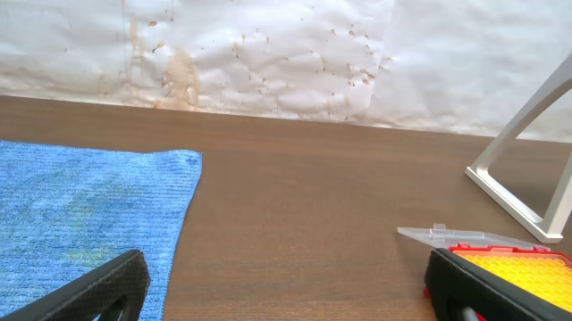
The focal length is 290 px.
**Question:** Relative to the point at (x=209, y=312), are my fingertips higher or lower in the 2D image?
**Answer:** higher

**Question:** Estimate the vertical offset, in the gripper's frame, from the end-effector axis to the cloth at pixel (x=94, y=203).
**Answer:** down: 118 mm

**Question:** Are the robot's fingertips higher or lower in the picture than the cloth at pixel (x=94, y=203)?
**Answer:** lower

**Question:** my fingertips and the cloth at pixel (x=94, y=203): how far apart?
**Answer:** approximately 319 mm

